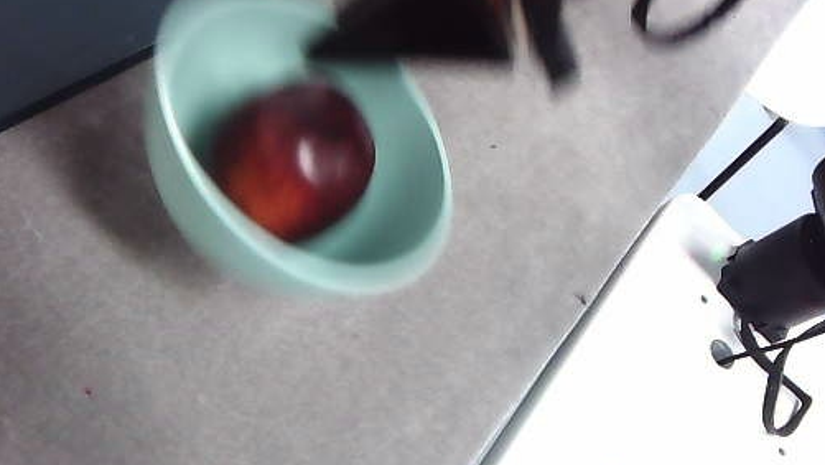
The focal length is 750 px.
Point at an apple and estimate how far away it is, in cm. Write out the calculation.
Location: (293, 155)
Edges: (246, 104), (349, 208)
Size in the image = √((349 − 246)² + (208 − 104)²) = 146 px
Physical size ≈ 5.8 cm
Distance = focal length × physical size ÷ size in the image = 750 × 5.8 ÷ 146 = 29.8 cm
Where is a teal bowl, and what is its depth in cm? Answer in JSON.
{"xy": [236, 33], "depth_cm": 29.7}
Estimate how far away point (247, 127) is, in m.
0.29
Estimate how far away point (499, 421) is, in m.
0.39
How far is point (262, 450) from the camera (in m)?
0.32
